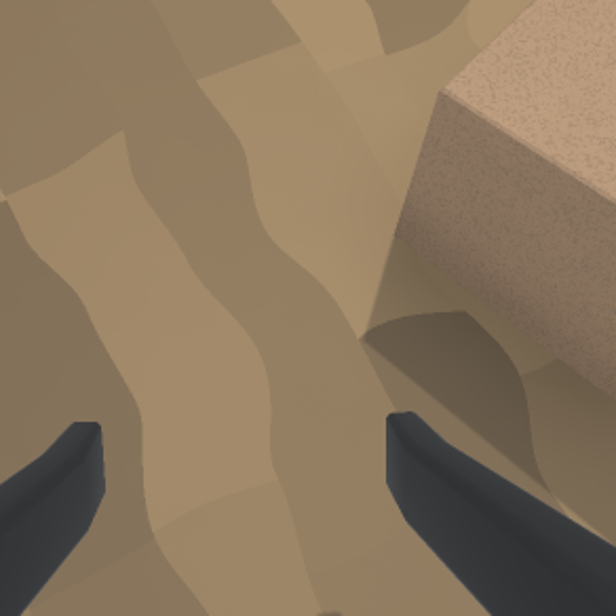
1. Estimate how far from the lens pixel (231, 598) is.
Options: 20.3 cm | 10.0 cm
20.3 cm
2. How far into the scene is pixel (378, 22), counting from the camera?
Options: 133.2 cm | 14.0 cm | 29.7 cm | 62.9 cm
29.7 cm
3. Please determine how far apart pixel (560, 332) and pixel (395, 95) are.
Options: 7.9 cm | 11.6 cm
11.6 cm
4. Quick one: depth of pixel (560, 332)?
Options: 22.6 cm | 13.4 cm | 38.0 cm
22.6 cm
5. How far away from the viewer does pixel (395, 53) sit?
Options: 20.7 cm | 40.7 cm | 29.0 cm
29.0 cm
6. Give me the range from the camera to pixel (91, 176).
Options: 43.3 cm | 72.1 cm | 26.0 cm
26.0 cm
